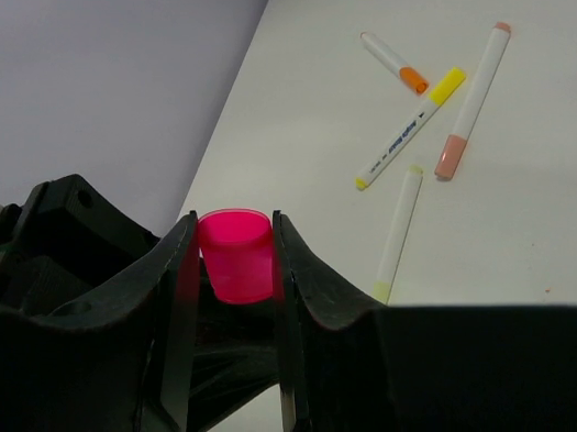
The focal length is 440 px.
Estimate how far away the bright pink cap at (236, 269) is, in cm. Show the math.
Real size ≈ 3.1 cm
Edges: (236, 209), (236, 303)
Size in the image = 303 − 209 = 94 px
Depth = focal length × real size ÷ size in the image = 440 × 3.1 ÷ 94 = 14.5 cm
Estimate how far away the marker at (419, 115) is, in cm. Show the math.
Real size ≈ 11.5 cm
Edges: (356, 186), (461, 70)
Size in the image = √((461 − 356)² + (186 − 70)²) = 156 px
Depth = focal length × real size ÷ size in the image = 440 × 11.5 ÷ 156 = 32.4 cm
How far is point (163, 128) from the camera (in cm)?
69.2
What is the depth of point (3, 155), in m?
0.59
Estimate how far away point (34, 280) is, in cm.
12.7
